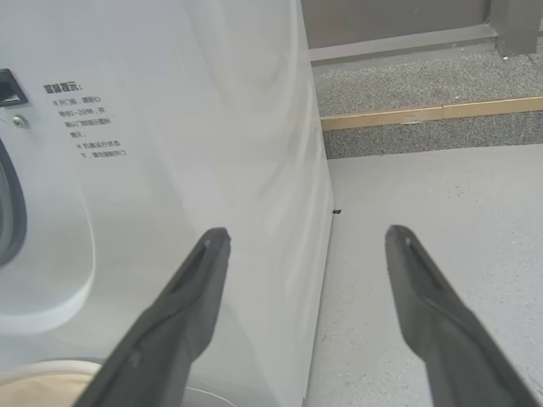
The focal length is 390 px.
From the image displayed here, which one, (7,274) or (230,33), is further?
(7,274)

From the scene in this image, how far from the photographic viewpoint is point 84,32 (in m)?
0.194

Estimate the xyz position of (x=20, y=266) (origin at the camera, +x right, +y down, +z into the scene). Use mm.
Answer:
(-237, 59, 392)

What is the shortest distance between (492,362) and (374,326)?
0.583m

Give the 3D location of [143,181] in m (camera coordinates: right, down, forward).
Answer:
(-0.079, -0.014, 0.251)

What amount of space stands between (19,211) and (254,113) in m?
0.212

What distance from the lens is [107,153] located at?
0.795 feet

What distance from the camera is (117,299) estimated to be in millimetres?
349

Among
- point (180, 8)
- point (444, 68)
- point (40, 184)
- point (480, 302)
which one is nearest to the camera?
point (180, 8)

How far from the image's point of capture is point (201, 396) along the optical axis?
0.453 m

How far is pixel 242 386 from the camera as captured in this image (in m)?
0.420

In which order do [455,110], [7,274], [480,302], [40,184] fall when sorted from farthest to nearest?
1. [455,110]
2. [480,302]
3. [7,274]
4. [40,184]

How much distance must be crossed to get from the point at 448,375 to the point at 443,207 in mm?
765

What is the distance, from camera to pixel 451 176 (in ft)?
2.725

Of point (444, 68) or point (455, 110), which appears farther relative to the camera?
point (444, 68)

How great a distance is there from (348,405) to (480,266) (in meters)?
0.324

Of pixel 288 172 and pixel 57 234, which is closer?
pixel 57 234

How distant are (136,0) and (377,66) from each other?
949mm

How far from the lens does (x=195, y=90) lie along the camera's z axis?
0.882ft

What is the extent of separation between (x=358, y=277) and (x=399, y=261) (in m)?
0.617

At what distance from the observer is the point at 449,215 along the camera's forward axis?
2.451 feet

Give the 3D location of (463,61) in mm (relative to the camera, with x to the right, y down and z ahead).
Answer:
(500, -370, 961)

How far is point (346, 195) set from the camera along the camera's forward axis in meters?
0.865
